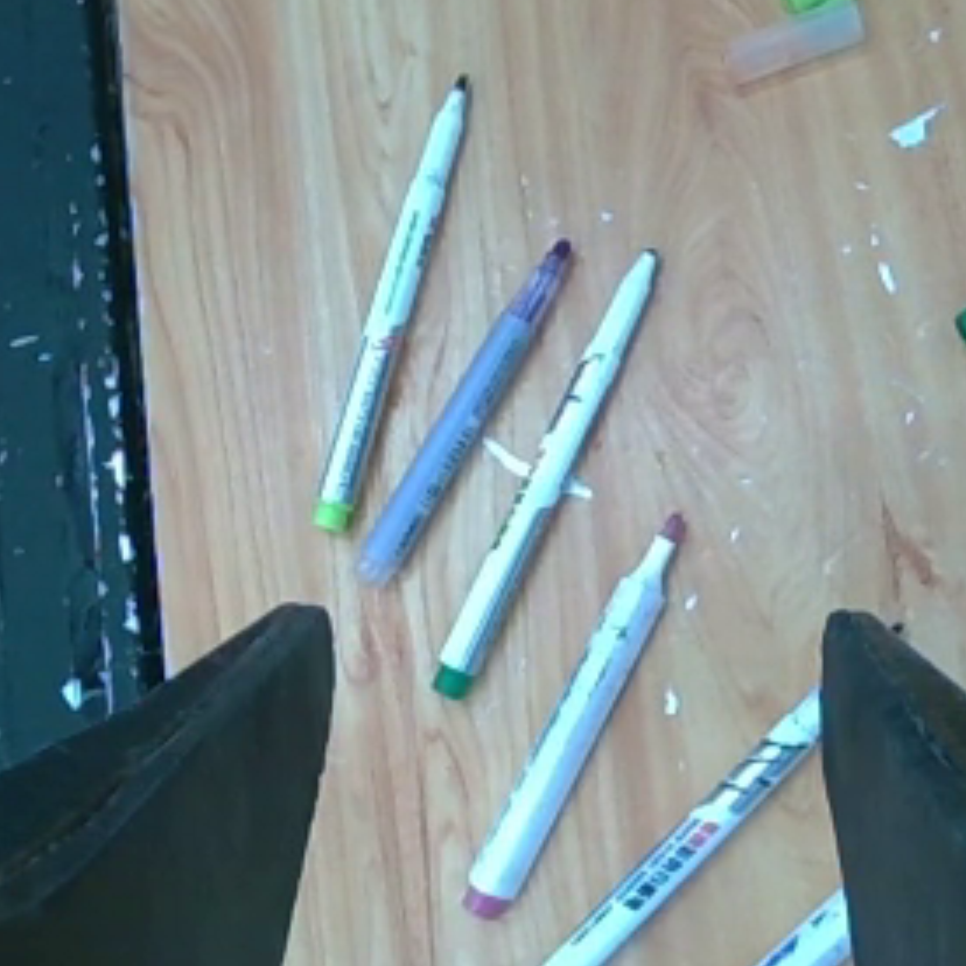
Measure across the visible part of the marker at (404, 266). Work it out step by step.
Physical size ≈ 13.2 cm
Endpoints: (326, 526), (461, 77)
Size in the image = √((461 - 326)² + (526 - 77)²) = 469 px
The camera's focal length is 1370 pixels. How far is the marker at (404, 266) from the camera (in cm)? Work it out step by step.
Distance = focal length × physical size / size in the image = 1370 × 13.2 / 469 = 38.6 cm
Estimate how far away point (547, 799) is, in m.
0.343
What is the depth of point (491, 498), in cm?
36.8
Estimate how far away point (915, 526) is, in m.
0.350
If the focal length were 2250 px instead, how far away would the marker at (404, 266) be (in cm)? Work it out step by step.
Distance = focal length × physical size / size in the image = 2250 × 13.2 / 469 = 63.3 cm
